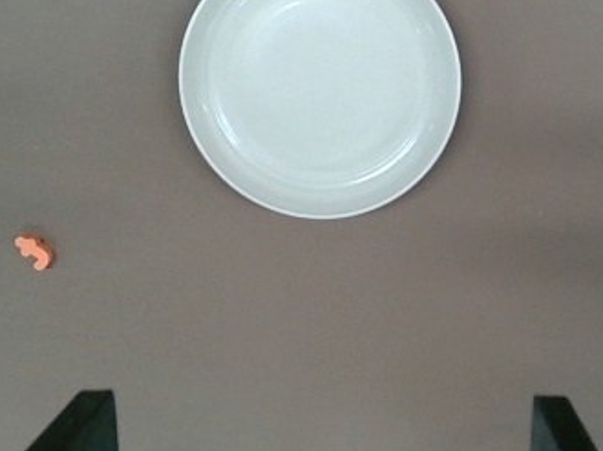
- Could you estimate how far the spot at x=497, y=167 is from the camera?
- 21 inches.
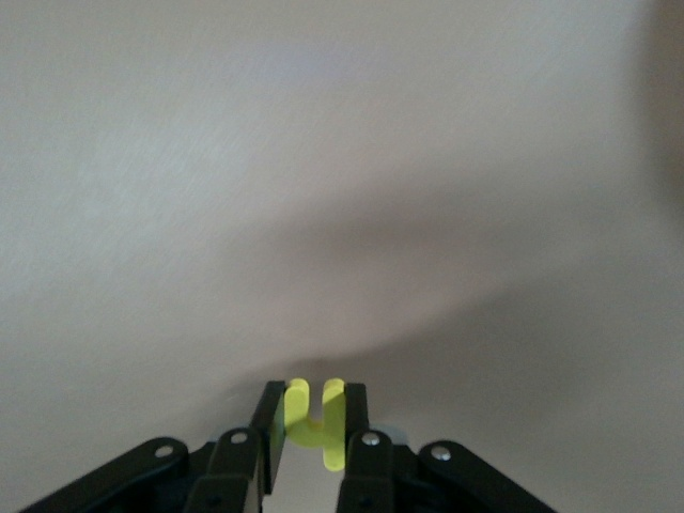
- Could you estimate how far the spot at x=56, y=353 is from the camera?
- 7 inches.
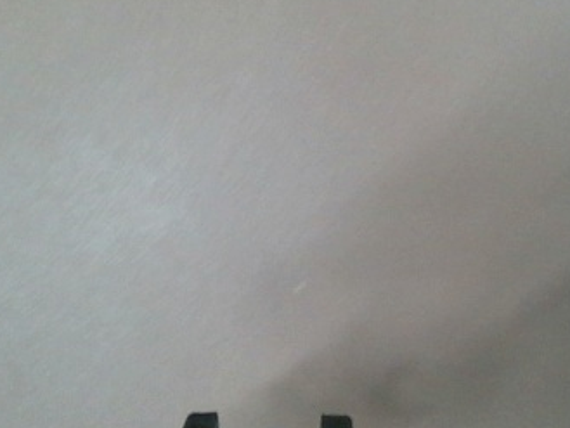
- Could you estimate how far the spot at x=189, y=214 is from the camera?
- 9 inches.
